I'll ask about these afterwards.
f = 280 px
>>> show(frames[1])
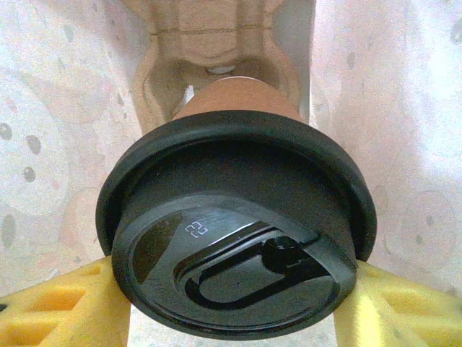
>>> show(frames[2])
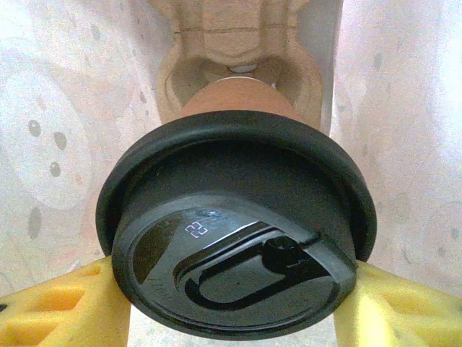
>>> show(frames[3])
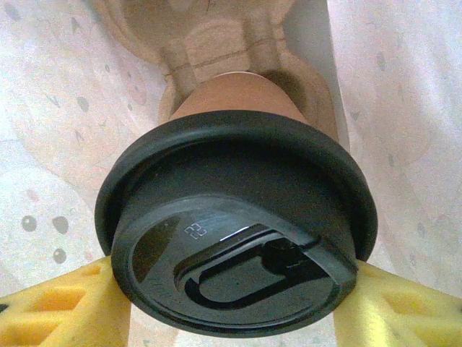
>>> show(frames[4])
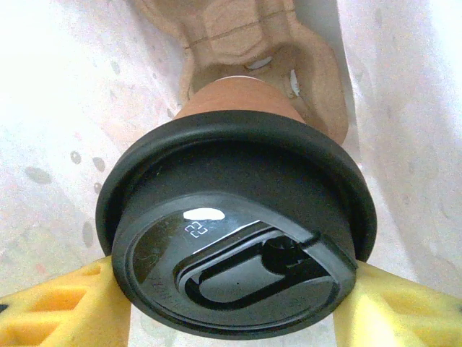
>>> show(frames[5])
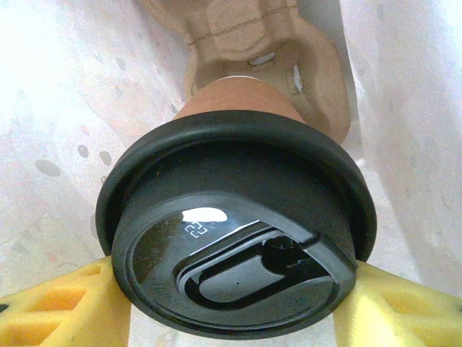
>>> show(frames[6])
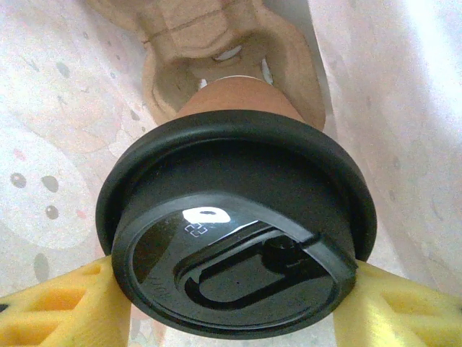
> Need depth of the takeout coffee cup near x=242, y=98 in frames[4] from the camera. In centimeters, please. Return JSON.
{"estimate_cm": 11.3}
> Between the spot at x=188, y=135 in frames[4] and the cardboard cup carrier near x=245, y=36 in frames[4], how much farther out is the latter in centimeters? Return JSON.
{"estimate_cm": 10.6}
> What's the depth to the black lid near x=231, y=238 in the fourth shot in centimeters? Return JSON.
{"estimate_cm": 7.4}
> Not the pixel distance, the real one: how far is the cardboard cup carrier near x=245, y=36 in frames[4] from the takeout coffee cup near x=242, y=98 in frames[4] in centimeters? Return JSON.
{"estimate_cm": 8.8}
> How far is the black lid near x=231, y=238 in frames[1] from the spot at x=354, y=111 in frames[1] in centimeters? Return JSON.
{"estimate_cm": 18.8}
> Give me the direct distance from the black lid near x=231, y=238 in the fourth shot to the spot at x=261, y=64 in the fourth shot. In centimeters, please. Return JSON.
{"estimate_cm": 15.4}
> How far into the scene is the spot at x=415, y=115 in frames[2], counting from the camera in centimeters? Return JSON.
{"estimate_cm": 21.2}
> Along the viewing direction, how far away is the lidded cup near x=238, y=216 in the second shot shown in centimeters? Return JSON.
{"estimate_cm": 7.2}
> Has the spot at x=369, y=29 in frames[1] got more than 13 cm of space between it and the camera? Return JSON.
{"estimate": true}
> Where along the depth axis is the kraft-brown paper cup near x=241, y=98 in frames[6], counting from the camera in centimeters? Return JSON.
{"estimate_cm": 11.3}
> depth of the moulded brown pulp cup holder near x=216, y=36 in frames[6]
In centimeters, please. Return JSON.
{"estimate_cm": 18.5}
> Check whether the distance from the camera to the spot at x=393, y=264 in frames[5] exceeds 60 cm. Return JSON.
{"estimate": false}
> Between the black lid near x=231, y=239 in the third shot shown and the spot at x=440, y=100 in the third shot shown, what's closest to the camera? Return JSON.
{"estimate": "black lid near x=231, y=239 in the third shot shown"}
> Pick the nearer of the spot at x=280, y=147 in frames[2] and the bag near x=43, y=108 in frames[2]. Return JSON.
{"estimate": "spot at x=280, y=147 in frames[2]"}
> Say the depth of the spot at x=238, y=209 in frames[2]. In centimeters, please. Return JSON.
{"estimate_cm": 6.8}
